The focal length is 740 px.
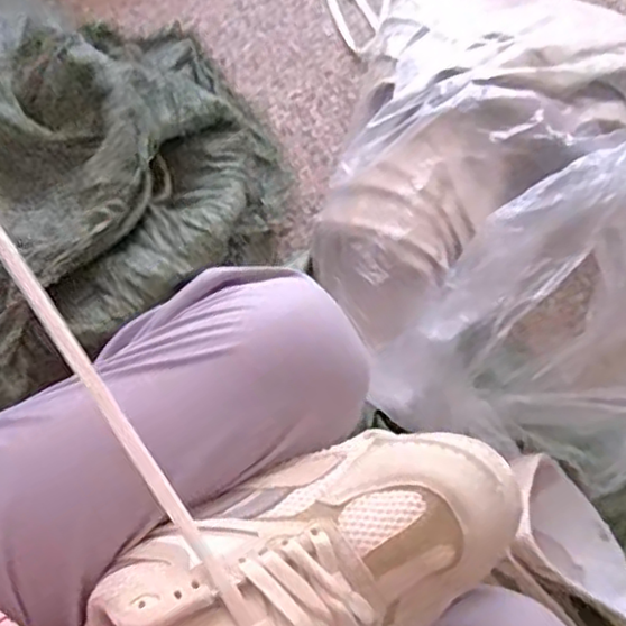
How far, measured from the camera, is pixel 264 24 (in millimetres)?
962

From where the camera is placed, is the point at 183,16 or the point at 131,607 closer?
the point at 131,607

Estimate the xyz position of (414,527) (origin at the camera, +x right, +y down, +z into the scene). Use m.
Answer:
(0.046, 0.099, 0.336)

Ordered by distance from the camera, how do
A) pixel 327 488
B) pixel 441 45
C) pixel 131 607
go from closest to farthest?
1. pixel 131 607
2. pixel 327 488
3. pixel 441 45

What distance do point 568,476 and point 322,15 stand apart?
63.6 centimetres

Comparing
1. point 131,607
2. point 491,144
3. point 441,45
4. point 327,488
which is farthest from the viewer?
point 441,45

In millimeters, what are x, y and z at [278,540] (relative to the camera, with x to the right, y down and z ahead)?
(-16, 106, 337)

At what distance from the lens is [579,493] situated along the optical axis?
80.3 cm

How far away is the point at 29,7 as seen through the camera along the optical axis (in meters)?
0.84

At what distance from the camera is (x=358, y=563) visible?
0.34 metres

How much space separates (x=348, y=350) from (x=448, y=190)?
0.38 metres

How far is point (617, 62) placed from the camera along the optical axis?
2.419 ft

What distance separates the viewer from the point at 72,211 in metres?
0.76

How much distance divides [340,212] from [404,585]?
47.7 cm

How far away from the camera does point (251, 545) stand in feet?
1.11

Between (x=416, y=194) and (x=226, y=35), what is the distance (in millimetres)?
392

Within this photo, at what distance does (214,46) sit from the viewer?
37.10 inches

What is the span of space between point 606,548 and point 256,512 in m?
0.55

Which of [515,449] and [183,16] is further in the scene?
[183,16]

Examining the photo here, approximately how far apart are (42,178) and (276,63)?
0.33 meters

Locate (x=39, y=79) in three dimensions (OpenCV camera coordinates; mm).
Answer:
(-299, -254, 799)

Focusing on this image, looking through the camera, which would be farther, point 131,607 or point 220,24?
point 220,24

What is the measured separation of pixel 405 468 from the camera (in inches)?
13.81
